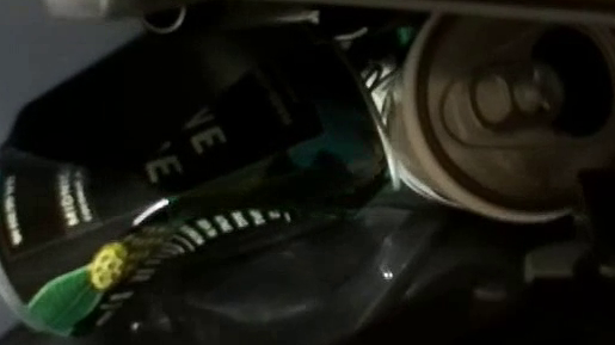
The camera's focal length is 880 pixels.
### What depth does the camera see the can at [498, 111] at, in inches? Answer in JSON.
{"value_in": 7.8}

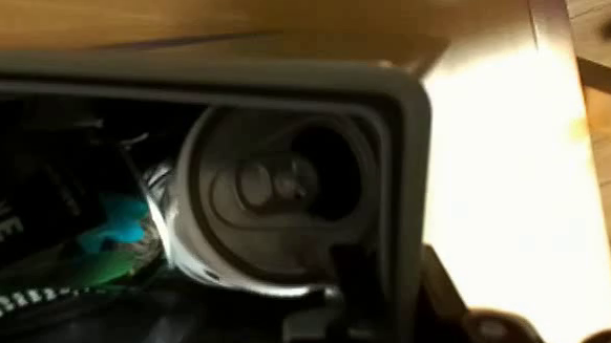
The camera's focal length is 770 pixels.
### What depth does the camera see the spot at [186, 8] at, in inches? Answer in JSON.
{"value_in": 20.5}

